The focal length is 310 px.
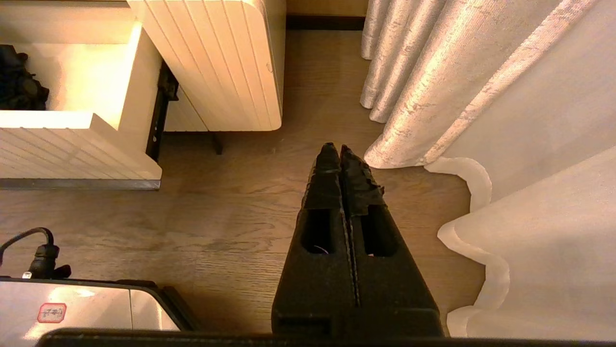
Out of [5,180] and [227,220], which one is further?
[227,220]

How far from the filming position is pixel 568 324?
450mm

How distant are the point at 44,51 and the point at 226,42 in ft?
0.932

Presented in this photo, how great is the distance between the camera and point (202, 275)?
25.40 inches

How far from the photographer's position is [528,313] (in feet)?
1.730

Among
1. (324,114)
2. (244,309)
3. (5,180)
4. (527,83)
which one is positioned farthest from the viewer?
(324,114)

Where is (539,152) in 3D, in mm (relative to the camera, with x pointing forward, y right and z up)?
(511, 384, 34)

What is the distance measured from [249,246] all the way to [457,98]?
49.8 centimetres

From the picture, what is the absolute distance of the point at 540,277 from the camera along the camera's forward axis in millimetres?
534

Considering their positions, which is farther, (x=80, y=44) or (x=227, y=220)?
(x=227, y=220)

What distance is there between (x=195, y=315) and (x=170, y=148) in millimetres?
384

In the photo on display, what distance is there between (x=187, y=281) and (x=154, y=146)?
1.086 feet

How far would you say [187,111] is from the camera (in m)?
0.603

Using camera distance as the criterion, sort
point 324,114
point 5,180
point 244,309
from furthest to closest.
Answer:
point 324,114 > point 244,309 > point 5,180

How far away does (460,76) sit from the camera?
45.3 cm

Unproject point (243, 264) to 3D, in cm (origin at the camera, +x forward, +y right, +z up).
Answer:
(65.8, -14.4, -19.6)

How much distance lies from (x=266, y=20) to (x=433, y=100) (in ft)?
0.922

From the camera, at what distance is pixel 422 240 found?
2.298 feet

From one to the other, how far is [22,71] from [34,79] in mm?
16

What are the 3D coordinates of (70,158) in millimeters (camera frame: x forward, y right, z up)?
(338, -267, 16)

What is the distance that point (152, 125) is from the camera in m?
0.443

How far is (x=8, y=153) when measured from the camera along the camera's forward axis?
1.055 ft

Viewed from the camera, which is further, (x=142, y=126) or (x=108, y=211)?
(x=108, y=211)
